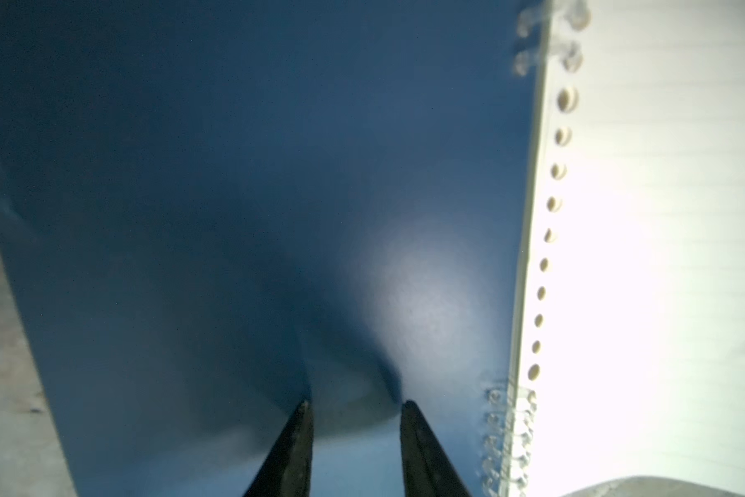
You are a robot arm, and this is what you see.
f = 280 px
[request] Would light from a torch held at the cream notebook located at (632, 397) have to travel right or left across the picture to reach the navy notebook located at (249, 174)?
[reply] Left.
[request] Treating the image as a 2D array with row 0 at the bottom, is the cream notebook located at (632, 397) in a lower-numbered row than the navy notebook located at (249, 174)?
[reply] Yes.
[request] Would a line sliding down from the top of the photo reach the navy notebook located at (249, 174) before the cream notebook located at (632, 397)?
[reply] Yes.
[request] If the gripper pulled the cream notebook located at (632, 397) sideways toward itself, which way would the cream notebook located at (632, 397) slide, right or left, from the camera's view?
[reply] Left.
